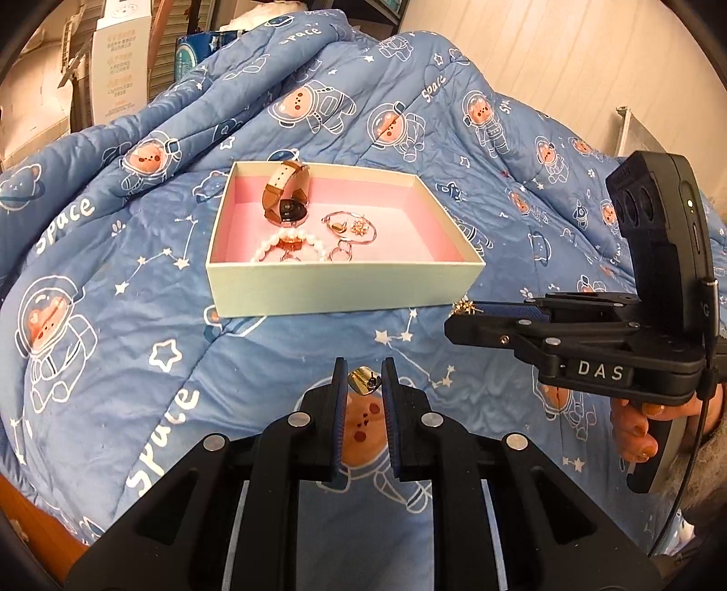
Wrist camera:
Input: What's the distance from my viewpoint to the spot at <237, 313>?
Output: approx. 6.9 inches
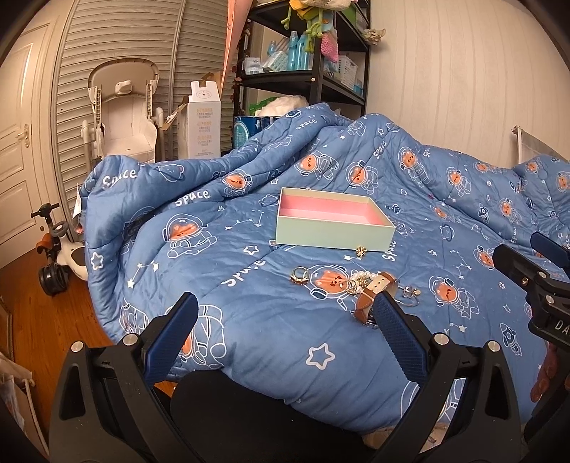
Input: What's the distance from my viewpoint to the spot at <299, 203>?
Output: approx. 18.7 inches
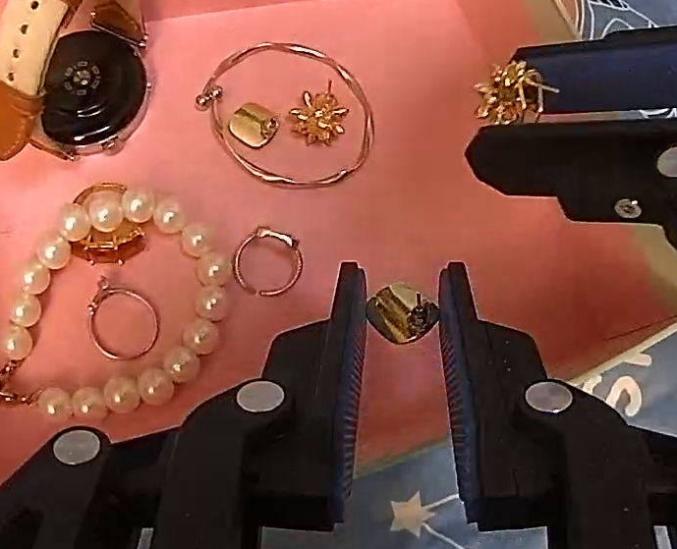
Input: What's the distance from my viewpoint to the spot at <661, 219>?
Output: approx. 3.5 inches
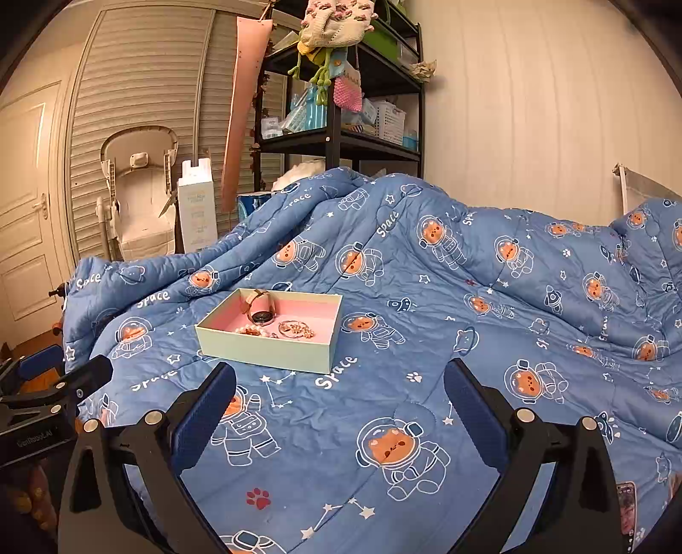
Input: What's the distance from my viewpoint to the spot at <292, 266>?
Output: approx. 21.7 inches
